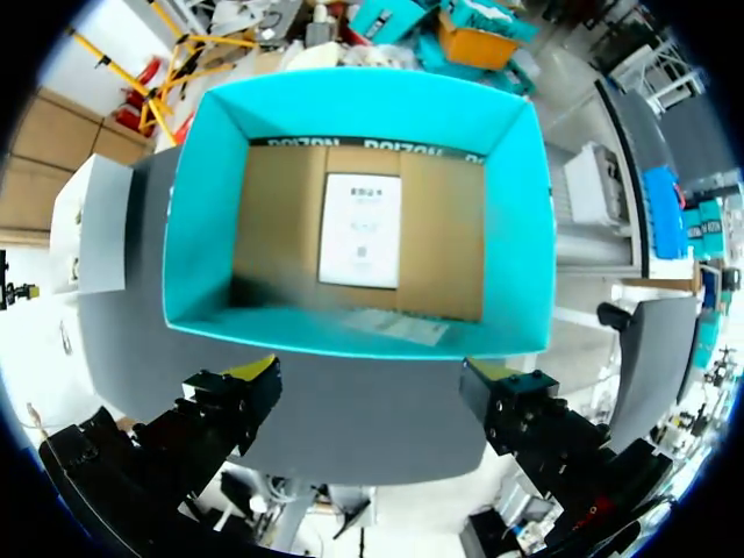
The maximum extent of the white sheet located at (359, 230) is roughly 16.3 cm.
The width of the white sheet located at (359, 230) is 11.1 cm.
